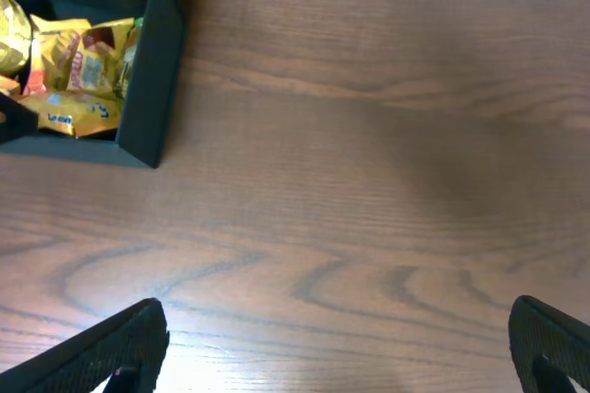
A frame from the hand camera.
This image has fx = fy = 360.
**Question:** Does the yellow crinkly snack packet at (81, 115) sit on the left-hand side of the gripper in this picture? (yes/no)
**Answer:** yes

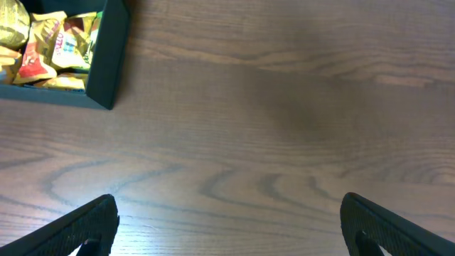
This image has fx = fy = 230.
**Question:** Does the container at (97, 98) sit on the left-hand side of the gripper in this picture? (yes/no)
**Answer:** yes

